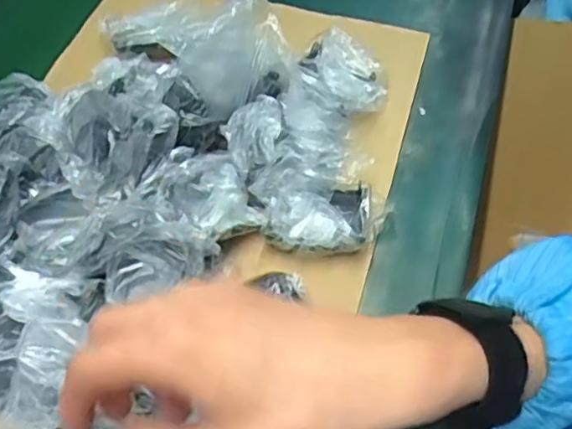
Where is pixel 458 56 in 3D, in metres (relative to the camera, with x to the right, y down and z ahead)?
(0.153, -0.140, 0.533)

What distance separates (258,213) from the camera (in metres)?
0.428

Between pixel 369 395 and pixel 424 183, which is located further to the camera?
pixel 424 183

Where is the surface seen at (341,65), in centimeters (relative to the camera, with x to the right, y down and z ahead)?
(4.3, -11.7, 47.8)

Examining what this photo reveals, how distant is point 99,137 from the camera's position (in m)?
0.403

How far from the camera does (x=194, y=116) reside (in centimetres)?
43.0

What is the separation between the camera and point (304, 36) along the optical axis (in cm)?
56.1

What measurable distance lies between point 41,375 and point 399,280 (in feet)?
0.752

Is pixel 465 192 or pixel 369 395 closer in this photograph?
pixel 369 395

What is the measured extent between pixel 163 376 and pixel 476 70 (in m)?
0.401

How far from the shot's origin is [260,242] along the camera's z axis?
429 millimetres

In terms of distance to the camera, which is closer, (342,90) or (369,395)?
(369,395)

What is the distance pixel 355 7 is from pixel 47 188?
13.88 inches

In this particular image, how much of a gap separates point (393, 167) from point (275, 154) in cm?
10.6

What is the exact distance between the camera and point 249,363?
0.761 feet

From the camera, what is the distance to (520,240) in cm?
75.0

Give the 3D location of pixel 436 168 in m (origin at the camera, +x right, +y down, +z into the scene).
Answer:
(0.118, -0.036, 0.471)

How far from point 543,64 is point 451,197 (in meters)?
0.345

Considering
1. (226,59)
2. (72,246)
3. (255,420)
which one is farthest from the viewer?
(226,59)

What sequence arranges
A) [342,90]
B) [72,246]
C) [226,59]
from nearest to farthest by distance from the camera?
[72,246]
[226,59]
[342,90]

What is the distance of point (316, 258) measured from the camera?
41.8 cm

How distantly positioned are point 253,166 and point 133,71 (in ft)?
0.444

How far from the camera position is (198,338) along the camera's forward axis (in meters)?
0.233
